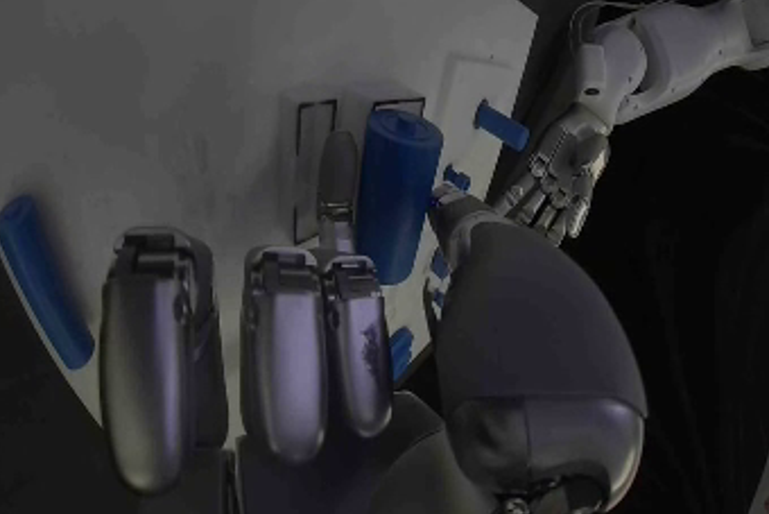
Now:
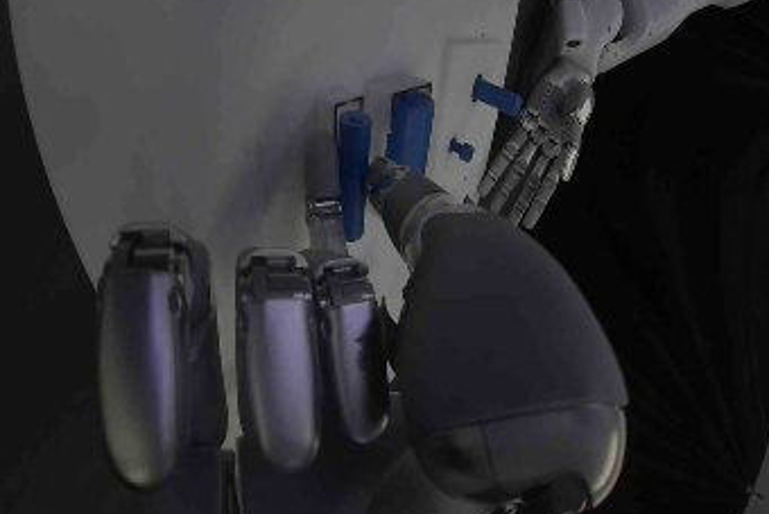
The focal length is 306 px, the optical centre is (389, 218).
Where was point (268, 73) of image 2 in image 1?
[221, 54]
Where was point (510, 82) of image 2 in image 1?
[518, 115]
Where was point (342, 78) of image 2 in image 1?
[317, 74]
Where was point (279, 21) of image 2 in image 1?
out of view
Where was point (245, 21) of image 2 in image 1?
out of view
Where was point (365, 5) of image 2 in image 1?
out of view
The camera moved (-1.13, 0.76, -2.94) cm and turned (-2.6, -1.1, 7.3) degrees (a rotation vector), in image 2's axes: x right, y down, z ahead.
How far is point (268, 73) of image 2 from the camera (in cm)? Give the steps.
Same point in image 1: (221, 54)
Lens distortion: too large to triangulate
Depth ≈ 12.3 cm
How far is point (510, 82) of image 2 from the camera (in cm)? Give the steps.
Same point in image 1: (518, 115)
Lens distortion: too large to triangulate
Depth ≈ 38.4 cm
